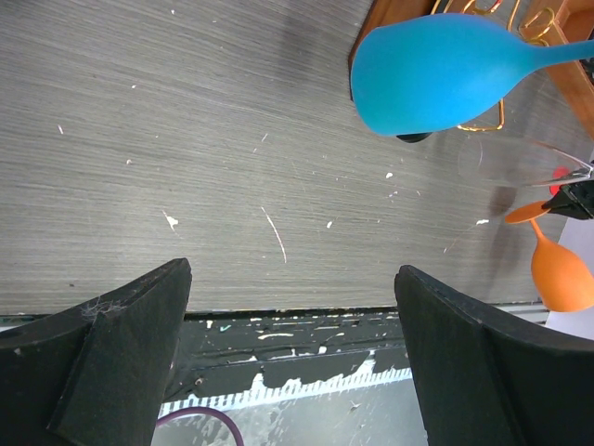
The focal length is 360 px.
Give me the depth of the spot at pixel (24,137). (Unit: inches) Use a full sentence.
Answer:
Looking through the camera, the spot at pixel (24,137) is about 11.3 in away.
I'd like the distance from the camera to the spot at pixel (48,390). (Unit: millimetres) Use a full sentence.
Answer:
The spot at pixel (48,390) sits 65 mm from the camera.
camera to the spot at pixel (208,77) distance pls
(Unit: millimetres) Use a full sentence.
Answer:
The z-distance from the camera to the spot at pixel (208,77) is 341 mm.
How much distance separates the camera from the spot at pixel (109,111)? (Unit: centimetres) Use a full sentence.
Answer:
The spot at pixel (109,111) has a depth from the camera of 31.1 cm.
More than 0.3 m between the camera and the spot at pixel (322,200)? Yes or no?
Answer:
Yes.
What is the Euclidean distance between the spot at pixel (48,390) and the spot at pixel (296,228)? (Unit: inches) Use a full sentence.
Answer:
A string stretched from the spot at pixel (48,390) to the spot at pixel (296,228) would measure 14.7 in.
